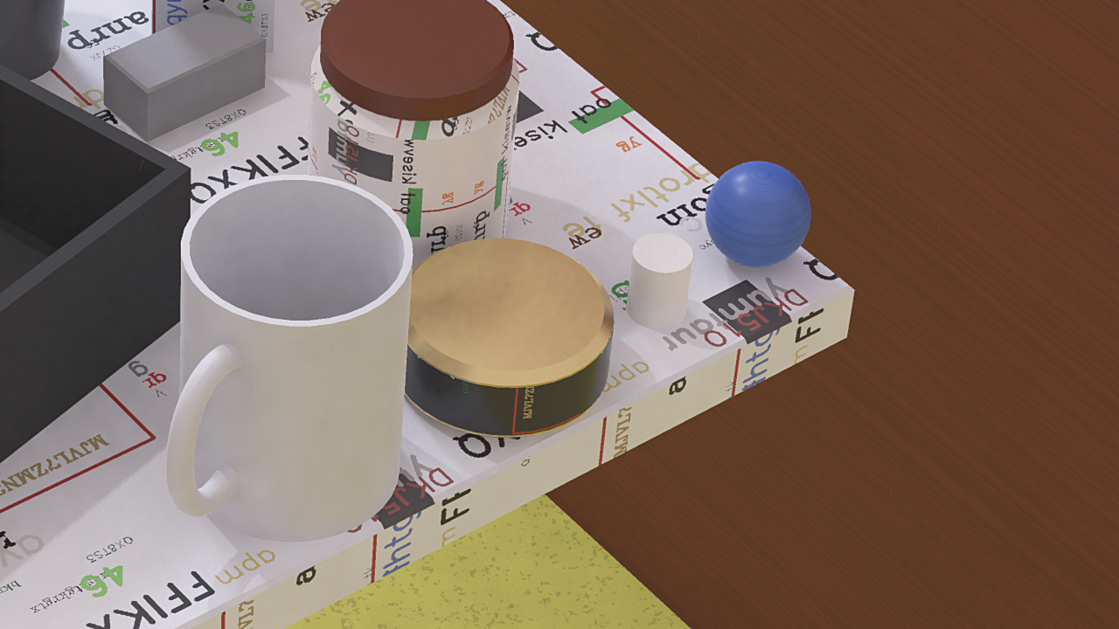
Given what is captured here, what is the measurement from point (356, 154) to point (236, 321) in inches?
6.06

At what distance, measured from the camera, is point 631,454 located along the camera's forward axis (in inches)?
88.43

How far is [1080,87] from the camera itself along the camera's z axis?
180.1cm

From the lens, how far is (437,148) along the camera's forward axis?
1.499 meters

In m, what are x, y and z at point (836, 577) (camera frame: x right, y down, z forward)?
(0.152, 0.145, 2.125)

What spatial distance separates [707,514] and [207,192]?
682mm

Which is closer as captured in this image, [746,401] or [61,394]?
[61,394]

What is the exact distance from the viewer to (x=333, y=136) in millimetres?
1511

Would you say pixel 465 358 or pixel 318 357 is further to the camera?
pixel 465 358

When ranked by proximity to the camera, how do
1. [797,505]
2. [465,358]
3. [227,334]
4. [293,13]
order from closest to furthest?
[227,334] < [465,358] < [293,13] < [797,505]

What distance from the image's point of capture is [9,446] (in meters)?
1.459

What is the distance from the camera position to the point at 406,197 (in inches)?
59.60

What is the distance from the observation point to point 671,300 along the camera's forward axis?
1.533 m

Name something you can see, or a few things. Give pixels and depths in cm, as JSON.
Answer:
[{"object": "mug", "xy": [286, 387], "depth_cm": 138.6}, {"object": "cylinder", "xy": [659, 280], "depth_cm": 152.5}]

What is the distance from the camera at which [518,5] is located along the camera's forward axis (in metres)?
2.155

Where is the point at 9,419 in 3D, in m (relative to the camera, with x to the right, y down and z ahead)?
(-0.206, 0.039, 1.450)

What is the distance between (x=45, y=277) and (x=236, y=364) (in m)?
0.094

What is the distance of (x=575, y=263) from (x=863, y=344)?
0.528 m
